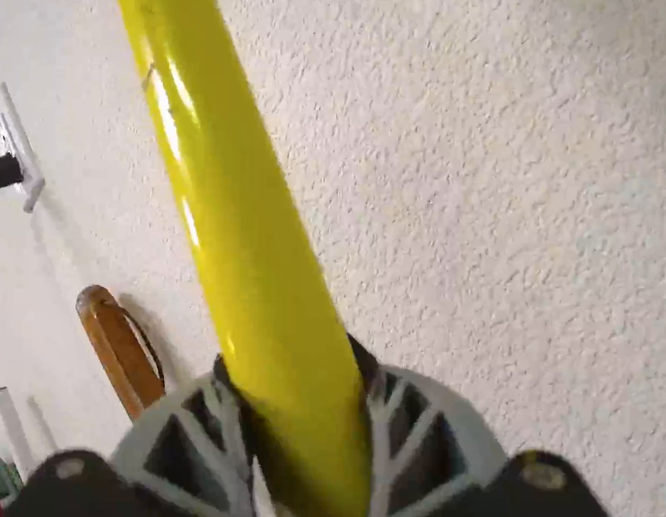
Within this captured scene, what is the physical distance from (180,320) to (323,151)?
0.613ft

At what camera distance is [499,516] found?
70 mm

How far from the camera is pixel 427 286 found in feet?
0.79

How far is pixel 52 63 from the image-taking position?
0.40m

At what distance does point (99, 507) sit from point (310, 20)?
0.22 m

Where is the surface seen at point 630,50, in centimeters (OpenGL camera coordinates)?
(9.8, 6.7, -16.4)

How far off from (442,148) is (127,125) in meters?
0.24

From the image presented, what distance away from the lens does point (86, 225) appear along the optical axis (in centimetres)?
43.0

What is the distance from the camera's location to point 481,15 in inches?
7.48

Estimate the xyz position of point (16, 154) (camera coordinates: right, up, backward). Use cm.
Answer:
(-30.6, 9.9, -47.8)

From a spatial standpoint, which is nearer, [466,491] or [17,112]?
[466,491]

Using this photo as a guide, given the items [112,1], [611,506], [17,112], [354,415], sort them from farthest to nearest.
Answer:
1. [17,112]
2. [112,1]
3. [611,506]
4. [354,415]

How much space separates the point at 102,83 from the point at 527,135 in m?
0.30

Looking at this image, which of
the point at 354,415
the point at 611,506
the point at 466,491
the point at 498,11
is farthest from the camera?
the point at 611,506

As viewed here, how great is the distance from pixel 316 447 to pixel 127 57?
1.029 ft

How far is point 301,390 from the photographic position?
104 millimetres

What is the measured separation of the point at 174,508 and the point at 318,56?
0.687 feet

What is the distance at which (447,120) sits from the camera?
0.691 ft

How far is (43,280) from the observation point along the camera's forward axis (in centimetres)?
52.7

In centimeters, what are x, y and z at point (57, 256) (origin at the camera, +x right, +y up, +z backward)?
(-26.4, 0.0, -48.7)

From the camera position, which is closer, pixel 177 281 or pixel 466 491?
pixel 466 491

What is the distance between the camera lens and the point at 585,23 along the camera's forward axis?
170 millimetres

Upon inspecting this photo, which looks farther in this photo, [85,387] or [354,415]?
[85,387]
